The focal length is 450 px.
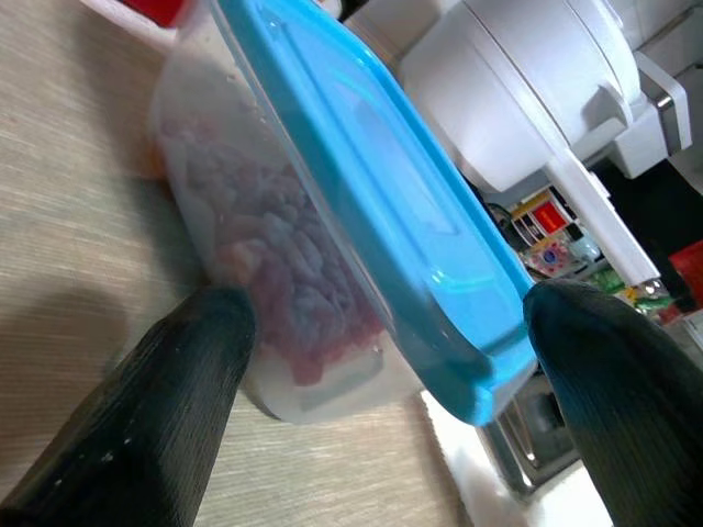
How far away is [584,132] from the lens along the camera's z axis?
1.454 feet

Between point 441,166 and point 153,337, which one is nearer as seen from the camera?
point 153,337

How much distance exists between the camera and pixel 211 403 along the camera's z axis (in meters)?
0.074

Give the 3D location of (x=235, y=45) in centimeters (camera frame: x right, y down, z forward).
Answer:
(-3.4, -6.2, 12.8)

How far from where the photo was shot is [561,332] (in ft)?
0.283

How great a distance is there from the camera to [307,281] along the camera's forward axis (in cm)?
13.9

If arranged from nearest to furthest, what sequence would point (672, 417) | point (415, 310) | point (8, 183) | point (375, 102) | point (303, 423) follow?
1. point (672, 417)
2. point (415, 310)
3. point (8, 183)
4. point (303, 423)
5. point (375, 102)

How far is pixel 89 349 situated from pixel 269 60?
3.77 inches

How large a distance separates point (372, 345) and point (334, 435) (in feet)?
0.244

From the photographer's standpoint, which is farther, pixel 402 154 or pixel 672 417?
pixel 402 154

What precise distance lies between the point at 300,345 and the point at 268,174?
0.056 meters

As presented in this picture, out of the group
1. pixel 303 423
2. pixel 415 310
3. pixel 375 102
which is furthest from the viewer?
pixel 375 102

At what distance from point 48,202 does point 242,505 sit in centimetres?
11.4

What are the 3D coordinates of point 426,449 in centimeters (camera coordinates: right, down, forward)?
(3.8, 9.9, 23.6)

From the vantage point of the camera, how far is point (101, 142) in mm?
174

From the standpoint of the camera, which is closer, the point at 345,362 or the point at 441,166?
the point at 345,362

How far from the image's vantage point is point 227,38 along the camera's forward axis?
13.0 centimetres

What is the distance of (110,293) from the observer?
14.2 cm

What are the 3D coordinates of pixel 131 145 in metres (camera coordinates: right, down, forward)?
(-0.093, -0.049, 0.185)

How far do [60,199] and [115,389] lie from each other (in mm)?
113

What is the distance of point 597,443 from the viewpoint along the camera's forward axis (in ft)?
0.249

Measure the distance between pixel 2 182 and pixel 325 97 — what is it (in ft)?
0.332

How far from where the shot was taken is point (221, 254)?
0.492 ft
